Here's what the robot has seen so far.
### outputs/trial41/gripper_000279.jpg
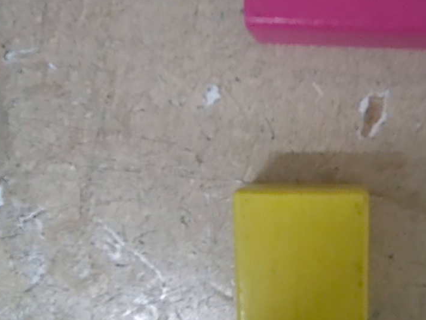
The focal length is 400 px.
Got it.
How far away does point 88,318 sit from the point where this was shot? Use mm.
115 millimetres.

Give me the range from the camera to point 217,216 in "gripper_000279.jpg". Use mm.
102 millimetres.

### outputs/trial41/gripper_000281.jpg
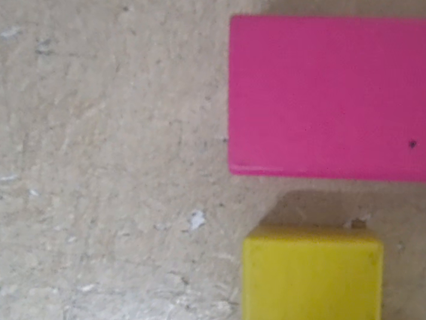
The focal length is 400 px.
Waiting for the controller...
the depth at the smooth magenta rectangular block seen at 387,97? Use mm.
73 millimetres.

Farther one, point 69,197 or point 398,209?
Point 69,197.

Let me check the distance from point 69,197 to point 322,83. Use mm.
67 millimetres.

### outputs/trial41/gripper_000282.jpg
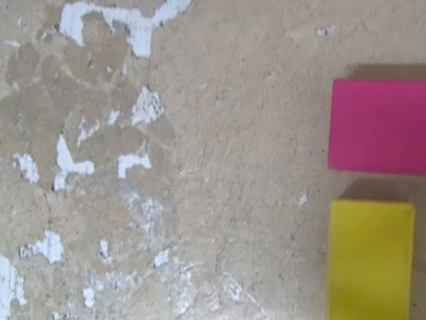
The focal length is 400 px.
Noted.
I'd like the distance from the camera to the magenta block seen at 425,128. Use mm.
122 millimetres.

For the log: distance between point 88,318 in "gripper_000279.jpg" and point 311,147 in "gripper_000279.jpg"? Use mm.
74 millimetres.

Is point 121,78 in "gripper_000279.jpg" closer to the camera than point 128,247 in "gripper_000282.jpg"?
Yes.

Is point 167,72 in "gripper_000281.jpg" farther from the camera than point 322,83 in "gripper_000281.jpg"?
Yes.

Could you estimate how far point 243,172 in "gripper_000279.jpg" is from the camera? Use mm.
100 millimetres.

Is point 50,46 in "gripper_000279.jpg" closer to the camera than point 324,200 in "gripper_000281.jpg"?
No.

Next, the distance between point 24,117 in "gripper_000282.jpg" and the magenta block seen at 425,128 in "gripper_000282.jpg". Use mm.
172 millimetres.

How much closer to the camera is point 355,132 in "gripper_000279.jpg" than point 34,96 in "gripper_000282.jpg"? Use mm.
115 millimetres.

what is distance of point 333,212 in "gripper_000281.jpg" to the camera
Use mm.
90 millimetres.

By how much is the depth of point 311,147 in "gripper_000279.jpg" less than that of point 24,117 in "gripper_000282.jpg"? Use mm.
113 millimetres.

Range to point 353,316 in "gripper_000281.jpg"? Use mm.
75 millimetres.

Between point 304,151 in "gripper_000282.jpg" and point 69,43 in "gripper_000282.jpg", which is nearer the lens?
Point 304,151 in "gripper_000282.jpg".

